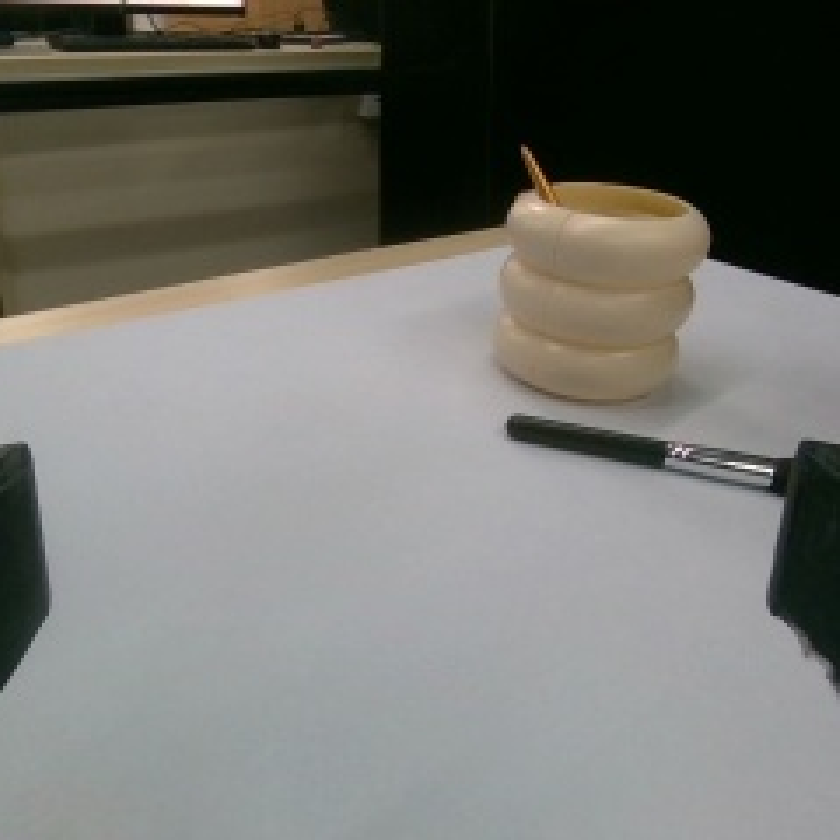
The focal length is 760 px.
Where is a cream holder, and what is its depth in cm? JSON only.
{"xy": [610, 250], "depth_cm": 36.4}
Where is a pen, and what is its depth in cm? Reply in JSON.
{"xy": [754, 470], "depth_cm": 34.0}
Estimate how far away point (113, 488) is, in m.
0.326
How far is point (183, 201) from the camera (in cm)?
166.0
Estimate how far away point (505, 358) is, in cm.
42.5
